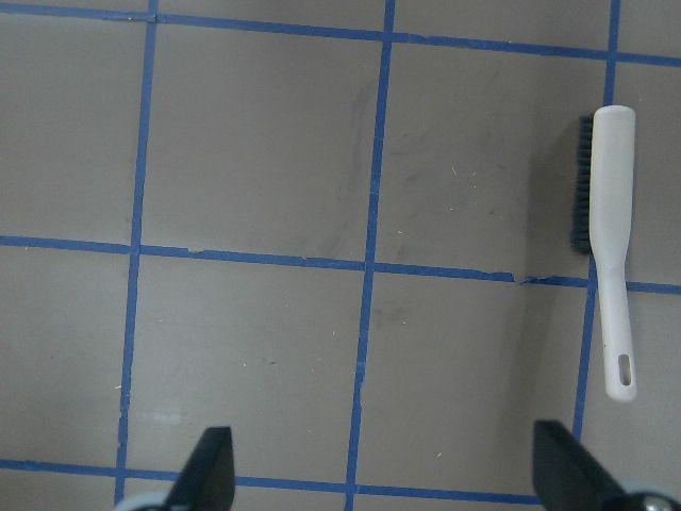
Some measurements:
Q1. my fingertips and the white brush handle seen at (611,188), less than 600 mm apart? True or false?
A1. true

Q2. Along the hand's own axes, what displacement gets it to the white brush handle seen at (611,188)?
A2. right 237 mm, then up 90 mm, then forward 316 mm

